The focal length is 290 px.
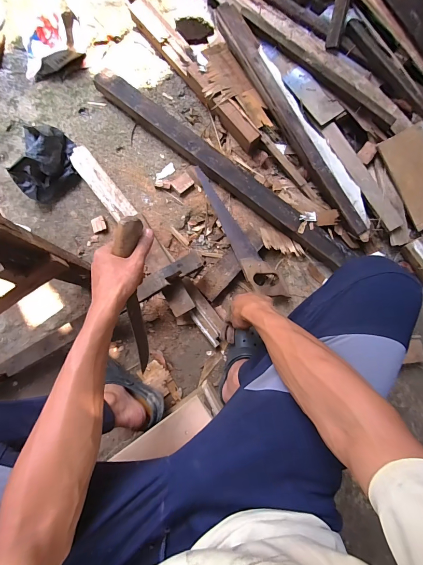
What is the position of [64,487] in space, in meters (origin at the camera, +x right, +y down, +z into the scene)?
(-0.150, 0.209, 0.297)

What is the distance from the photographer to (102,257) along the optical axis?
41.6 cm

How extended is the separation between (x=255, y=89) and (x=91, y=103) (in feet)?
1.580

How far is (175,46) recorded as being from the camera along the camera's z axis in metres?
0.862

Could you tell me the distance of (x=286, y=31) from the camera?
84.3 cm

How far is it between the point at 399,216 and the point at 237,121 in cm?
52.5

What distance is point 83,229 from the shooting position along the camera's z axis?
81.2 cm

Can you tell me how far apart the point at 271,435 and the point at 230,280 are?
438 millimetres

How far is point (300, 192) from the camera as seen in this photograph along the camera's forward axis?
839 mm

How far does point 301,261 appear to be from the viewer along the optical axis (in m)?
0.822

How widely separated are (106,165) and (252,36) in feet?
1.766

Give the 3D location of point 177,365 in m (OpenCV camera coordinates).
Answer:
(-0.093, 0.225, 0.792)

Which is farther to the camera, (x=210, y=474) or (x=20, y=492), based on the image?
(x=210, y=474)

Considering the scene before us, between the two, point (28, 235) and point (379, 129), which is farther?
point (379, 129)

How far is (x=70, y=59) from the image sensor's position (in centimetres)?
85.9

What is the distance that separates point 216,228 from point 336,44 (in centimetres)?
59.9

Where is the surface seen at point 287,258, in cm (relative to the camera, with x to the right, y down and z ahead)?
(21.5, -6.8, 82.5)

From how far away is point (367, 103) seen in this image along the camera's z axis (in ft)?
2.597

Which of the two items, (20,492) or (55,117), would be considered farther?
(55,117)

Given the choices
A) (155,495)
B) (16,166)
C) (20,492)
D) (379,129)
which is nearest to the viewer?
(20,492)

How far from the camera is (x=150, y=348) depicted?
80.1cm

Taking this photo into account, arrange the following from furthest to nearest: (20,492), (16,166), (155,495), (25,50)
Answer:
(25,50) → (16,166) → (155,495) → (20,492)
